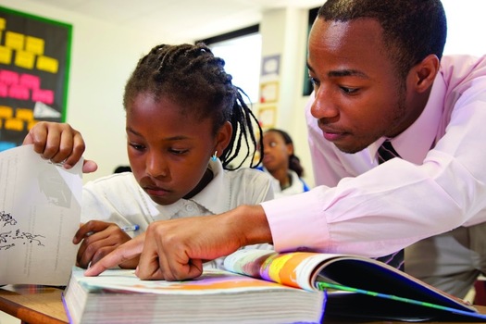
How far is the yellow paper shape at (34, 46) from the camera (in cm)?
460.9
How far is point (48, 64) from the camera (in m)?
4.69
